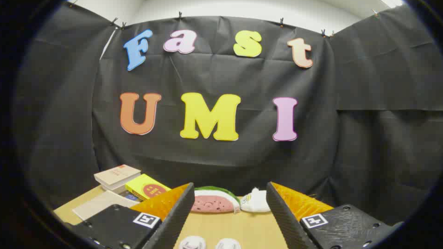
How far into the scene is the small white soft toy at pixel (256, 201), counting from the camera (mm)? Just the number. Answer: 550
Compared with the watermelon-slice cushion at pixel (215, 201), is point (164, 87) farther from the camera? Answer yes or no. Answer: yes
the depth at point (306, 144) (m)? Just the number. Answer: 0.839
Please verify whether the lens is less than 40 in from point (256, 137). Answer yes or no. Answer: yes
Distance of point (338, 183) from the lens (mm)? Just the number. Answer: 730
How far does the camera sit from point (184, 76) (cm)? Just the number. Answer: 87.0
